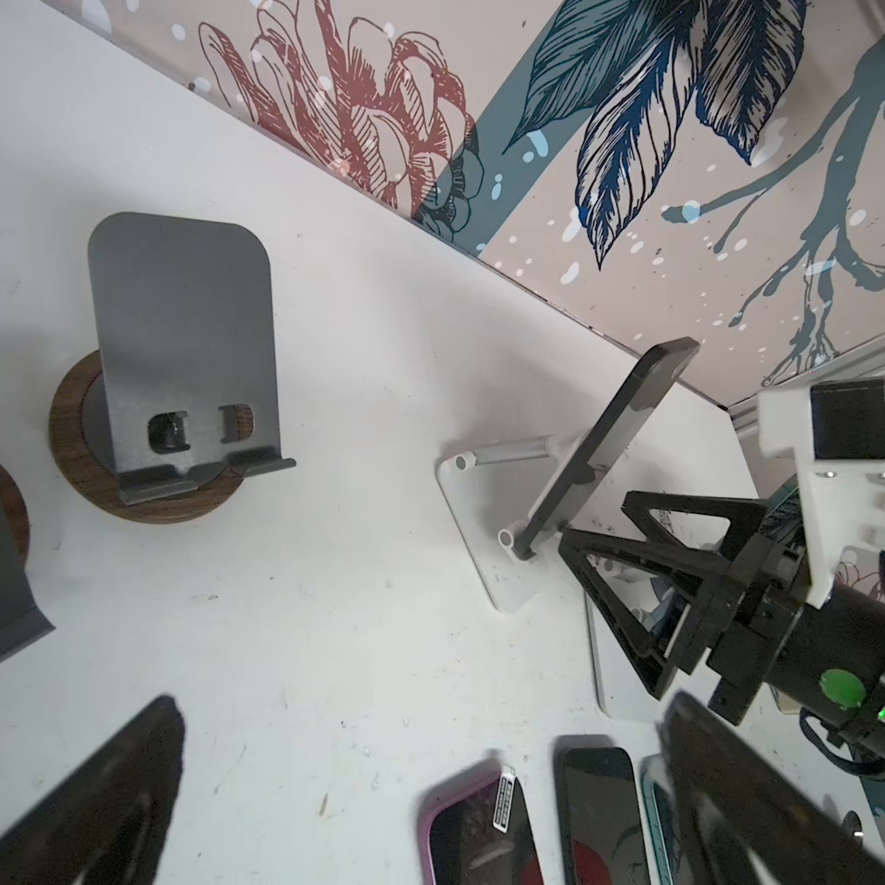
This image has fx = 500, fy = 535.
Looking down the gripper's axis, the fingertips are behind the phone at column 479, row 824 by 8.6 cm.
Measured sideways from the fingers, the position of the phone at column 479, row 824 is 3.2 cm to the right.
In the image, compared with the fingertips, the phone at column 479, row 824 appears lower.
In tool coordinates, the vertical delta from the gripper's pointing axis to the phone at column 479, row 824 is 20.7 cm down.
